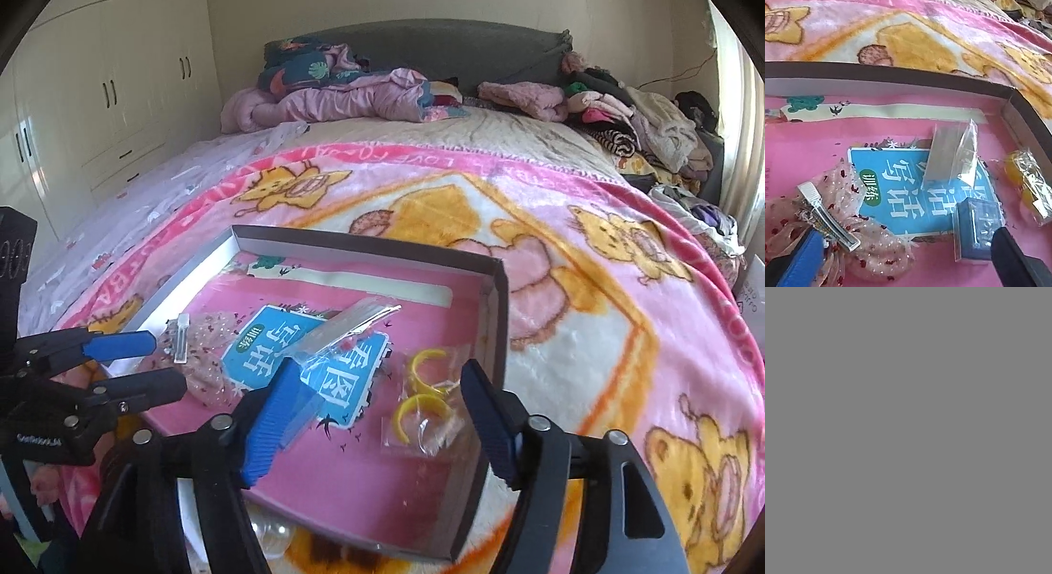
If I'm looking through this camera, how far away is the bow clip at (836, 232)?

5.3 in.

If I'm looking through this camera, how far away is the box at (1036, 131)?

11.0 in.

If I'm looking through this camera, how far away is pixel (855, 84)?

10.3 in.

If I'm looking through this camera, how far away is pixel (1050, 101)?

15.9 in.

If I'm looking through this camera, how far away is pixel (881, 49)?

14.4 in.

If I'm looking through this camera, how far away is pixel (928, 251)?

6.8 in.

